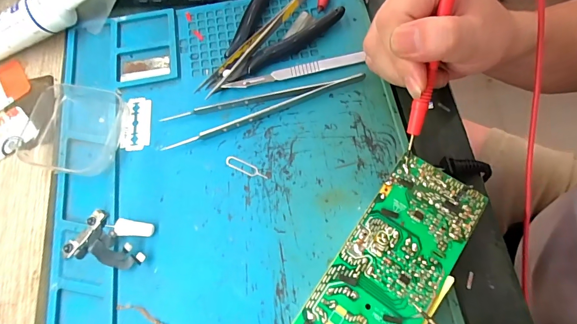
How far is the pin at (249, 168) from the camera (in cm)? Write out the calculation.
Edges: (226, 158), (269, 178)
Real span across the view: about 3.4 cm
Span in the image = sqrt((269 - 226)^2 + (178 - 158)^2) = 47 px
Focal length: about 340 px
Depth = focal length * real span / span in the image = 340 * 3.4 / 47 = 24.6 cm
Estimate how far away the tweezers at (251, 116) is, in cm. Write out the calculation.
Edges: (161, 150), (360, 73)
Real span across the view: about 16.0 cm
Span in the image = sqrt((360 - 161)^2 + (150 - 73)^2) = 213 px
Depth = focal length * real span / span in the image = 340 * 16.0 / 213 = 25.5 cm
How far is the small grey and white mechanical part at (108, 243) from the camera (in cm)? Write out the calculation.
Edges: (68, 240), (144, 261)
Real span across the view: about 5.1 cm
Span in the image = sqrt((144 - 68)^2 + (261 - 240)^2) = 79 px
Depth = focal length * real span / span in the image = 340 * 5.1 / 79 = 21.9 cm
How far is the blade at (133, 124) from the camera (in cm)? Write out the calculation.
Edges: (136, 97), (134, 151)
Real span across the view: about 4.0 cm
Span in the image = sqrt((136 - 134)^2 + (151 - 97)^2) = 54 px
Depth = focal length * real span / span in the image = 340 * 4.0 / 54 = 25.2 cm
